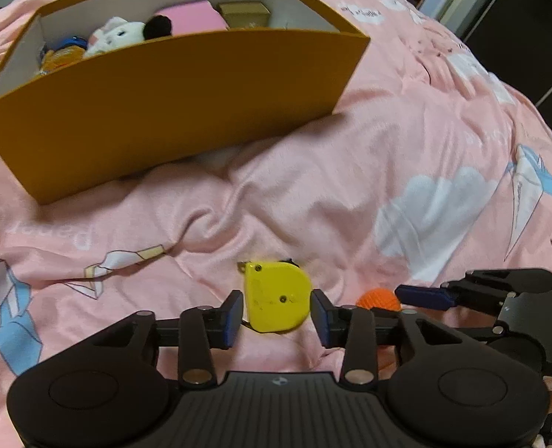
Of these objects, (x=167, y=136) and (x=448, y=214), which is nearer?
(x=167, y=136)

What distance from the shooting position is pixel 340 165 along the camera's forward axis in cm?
24.1

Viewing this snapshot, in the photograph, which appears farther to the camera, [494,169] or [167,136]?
[494,169]

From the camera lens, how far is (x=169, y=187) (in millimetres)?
216

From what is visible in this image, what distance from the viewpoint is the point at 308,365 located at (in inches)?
7.56

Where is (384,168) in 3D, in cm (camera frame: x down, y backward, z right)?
(-5.2, -23.6, 10.0)

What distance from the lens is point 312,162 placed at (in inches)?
9.44

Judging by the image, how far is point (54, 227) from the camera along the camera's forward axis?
0.558ft

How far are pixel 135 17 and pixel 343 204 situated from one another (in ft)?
1.085

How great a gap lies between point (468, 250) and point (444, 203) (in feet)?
0.175

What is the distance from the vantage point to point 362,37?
174mm

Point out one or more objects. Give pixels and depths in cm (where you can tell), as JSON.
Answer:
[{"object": "tan box", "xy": [245, 10], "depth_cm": 26.8}, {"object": "yellow tape measure", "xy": [278, 298]}, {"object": "crochet toy", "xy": [378, 298], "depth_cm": 22.9}, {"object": "pink box", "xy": [192, 16], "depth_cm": 24.3}, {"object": "orange cardboard box", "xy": [167, 105], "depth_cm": 16.6}]

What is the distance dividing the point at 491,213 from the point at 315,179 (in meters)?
0.189

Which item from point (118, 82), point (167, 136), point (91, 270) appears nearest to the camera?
point (118, 82)

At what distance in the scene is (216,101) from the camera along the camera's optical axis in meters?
0.184

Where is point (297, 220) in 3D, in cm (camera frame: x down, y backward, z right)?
(-0.3, -22.4, 1.7)

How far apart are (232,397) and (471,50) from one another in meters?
2.321

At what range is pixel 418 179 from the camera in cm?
23.3
